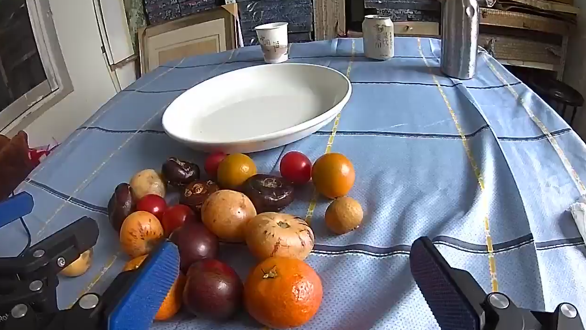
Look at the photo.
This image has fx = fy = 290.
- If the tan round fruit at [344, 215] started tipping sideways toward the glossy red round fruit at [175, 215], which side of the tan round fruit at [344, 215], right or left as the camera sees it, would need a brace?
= left
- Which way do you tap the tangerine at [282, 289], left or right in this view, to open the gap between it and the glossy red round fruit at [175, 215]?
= right
